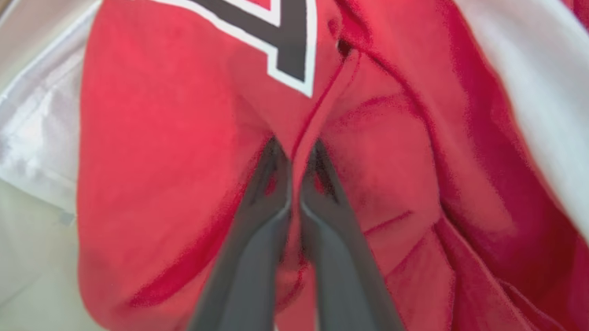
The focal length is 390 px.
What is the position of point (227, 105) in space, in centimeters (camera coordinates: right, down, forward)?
(-1.7, -1.5, 9.5)

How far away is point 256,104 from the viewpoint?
0.09 m

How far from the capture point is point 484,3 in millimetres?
110

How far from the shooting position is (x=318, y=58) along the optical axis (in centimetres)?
8.9

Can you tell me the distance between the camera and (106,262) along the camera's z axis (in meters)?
0.10

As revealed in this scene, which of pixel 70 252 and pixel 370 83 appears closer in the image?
pixel 370 83

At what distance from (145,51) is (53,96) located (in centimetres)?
4.1

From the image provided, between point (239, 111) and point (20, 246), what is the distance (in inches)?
3.29

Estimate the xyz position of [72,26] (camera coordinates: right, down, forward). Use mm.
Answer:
(-66, -42, 107)

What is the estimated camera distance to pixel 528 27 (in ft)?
0.34

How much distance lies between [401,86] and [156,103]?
0.225 ft

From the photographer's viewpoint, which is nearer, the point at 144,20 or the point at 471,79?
the point at 144,20

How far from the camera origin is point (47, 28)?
3.99 inches

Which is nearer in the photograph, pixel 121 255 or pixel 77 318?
pixel 121 255

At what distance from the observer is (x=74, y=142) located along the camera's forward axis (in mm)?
124

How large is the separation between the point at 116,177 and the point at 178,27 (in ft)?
0.14

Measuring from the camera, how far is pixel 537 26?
102mm

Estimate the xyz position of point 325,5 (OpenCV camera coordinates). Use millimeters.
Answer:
(8, -40, 92)

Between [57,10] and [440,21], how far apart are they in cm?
11.3

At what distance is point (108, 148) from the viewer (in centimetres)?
10.2

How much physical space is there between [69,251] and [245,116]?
0.09 metres
